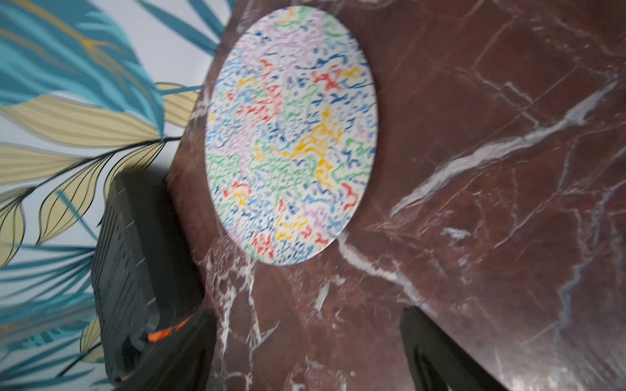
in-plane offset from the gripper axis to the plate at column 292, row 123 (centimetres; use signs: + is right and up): -2, 5
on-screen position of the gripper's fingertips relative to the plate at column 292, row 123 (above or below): below
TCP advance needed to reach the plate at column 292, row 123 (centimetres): 18
